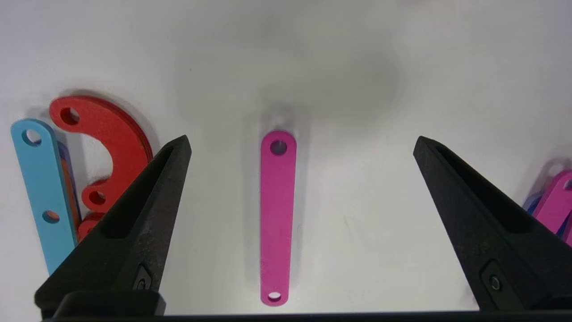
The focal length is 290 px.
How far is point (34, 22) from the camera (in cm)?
14.4
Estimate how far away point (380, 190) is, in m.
0.188
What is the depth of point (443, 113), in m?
0.170
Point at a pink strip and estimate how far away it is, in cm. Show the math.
Position in the image: (279, 142)
Opposite edges: (260, 217), (291, 219)
Size in the image = sqrt((291 - 260)**2 + (219 - 217)**2) = 31 px
Actual size ~ 1.9 cm
Distance from the camera = focal length * actual size / size in the image = 290 * 1.9 / 31 = 17.8 cm
